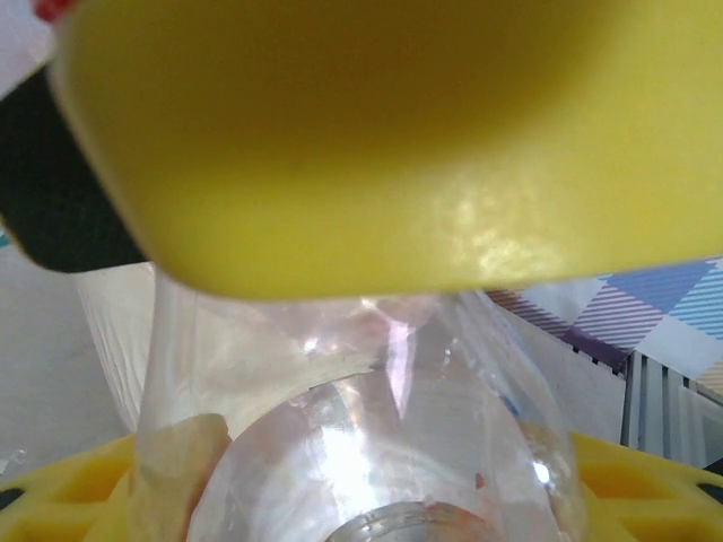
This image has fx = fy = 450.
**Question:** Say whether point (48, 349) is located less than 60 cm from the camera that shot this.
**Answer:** Yes

